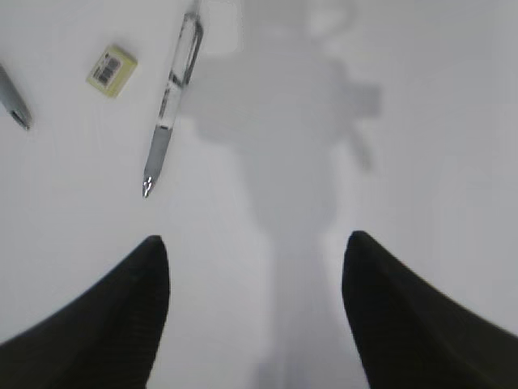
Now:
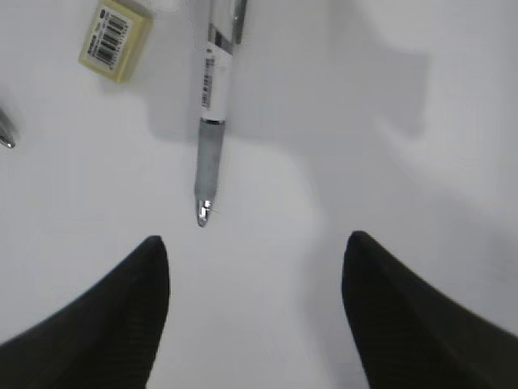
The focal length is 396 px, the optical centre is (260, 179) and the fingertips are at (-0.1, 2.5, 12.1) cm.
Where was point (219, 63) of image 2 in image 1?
[173, 92]
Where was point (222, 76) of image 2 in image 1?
[173, 100]
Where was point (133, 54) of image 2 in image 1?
[121, 81]
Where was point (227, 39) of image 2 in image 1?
[179, 79]
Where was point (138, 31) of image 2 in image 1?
[127, 68]
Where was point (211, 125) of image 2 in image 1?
[163, 129]
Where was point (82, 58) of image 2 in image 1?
[88, 79]
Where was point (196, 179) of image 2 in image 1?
[147, 162]
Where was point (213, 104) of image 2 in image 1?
[165, 117]
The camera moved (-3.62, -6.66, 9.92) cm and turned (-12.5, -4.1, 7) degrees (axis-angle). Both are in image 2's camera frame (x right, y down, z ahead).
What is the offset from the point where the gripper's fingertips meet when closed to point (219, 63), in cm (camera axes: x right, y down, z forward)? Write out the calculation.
Same point in image 1: (173, 92)
Lens distortion: small
Without the rotation = (173, 92) rotated by (12.5, 4.1, -7) degrees = (181, 8)
Parallax in y = 8 - 63 = -55 px
Pixels from centre = 8 - 179 = -171 px
Depth = (focal length * move down - pixels from centre * move ahead) / parallax = (396 * (-6.66) - (-171) * 9.92) / (-55) = (-2637.36 - (-1696.32)) / (-55) = -941.04 / (-55) = 17.1 cm
Right of the camera = (x - centre x) * depth / focal length = (219 - 260) * 17.1 / 396 = -1.8 cm
Down from the camera = (y - centre y) * depth / focal length = (63 - 179) * 17.1 / 396 = -5.0 cm
Offset = (right, down, depth) - fingertips = (-1.8, -5.0, 17.1) - (-0.1, 2.5, 12.1) = (-1.7, -7.5, 5.0) cm
Is that point where the fingertips would close? no
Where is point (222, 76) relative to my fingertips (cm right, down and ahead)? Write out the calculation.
Same point in image 1: (173, 100)
Lens distortion: small
Without the rotation = (173, 100) rotated by (12.5, 4.1, -7) degrees = (183, 17)
Parallax in y = 17 - 76 = -59 px
Pixels from centre = 17 - 179 = -162 px
Depth = (focal length * move down - pixels from centre * move ahead) / parallax = (396 * (-6.66) - (-162) * 9.92) / (-59) = (-2637.36 - (-1607.04)) / (-59) = -1030.32 / (-59) = 17.5 cm
Right of the camera = (x - centre x) * depth / focal length = (222 - 260) * 17.5 / 396 = -1.7 cm
Down from the camera = (y - centre y) * depth / focal length = (76 - 179) * 17.5 / 396 = -4.6 cm
Offset = (right, down, depth) - fingertips = (-1.7, -4.6, 17.5) - (-0.1, 2.5, 12.1) = (-1.6, -7.1, 5.4) cm
Is that point where the fingertips would close? no
